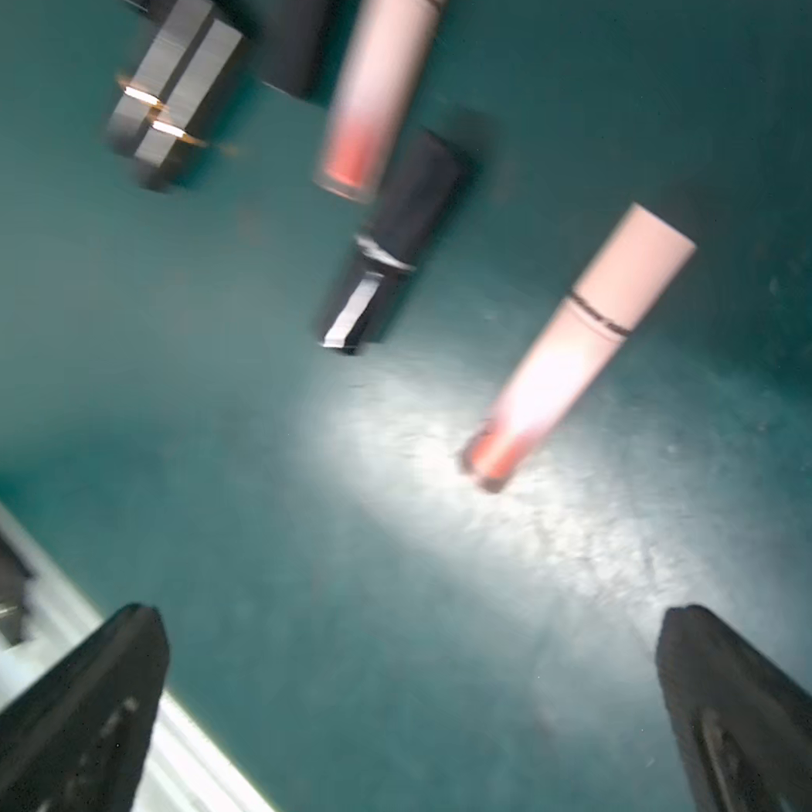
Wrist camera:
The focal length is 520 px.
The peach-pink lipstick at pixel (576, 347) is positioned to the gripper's right.
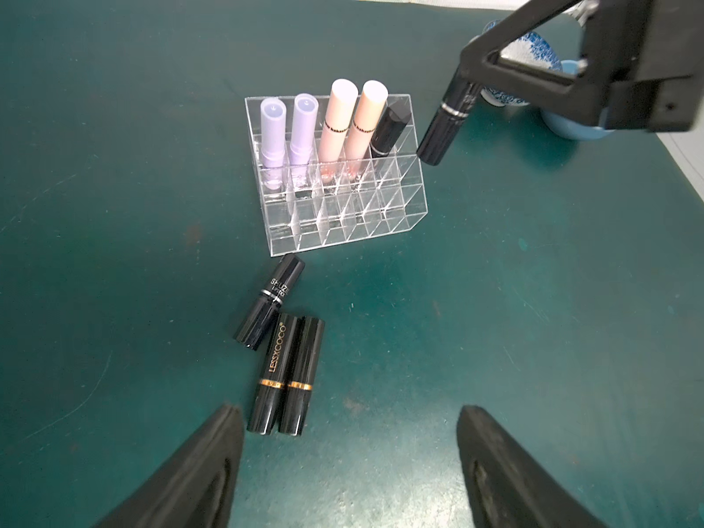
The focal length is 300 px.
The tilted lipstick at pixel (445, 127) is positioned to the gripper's right.
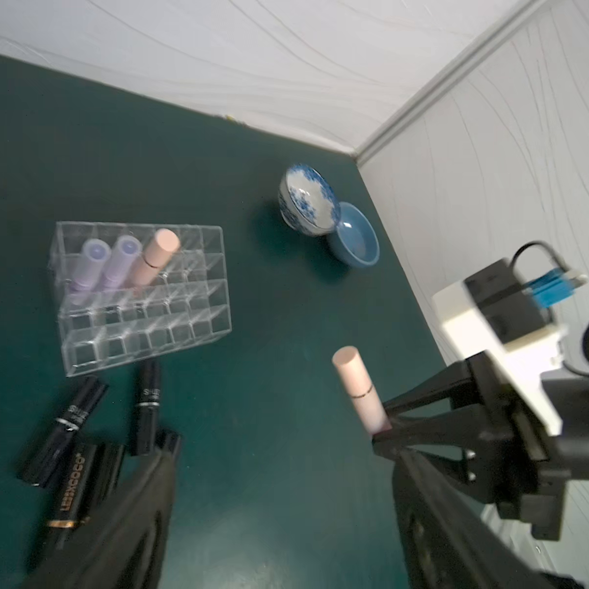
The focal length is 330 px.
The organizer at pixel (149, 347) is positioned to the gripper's left.
